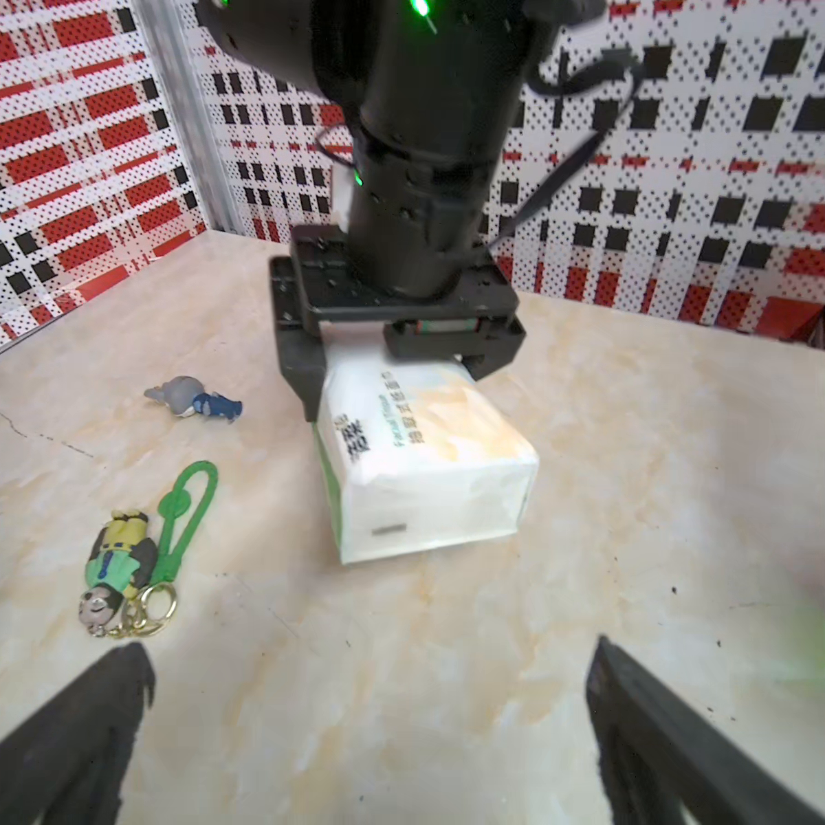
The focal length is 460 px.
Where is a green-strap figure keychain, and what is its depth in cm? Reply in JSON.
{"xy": [121, 586], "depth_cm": 27.0}
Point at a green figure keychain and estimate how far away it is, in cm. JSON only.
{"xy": [176, 502], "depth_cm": 32.2}
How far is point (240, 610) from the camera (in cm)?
26.5
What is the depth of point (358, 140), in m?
0.183
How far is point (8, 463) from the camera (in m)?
0.381
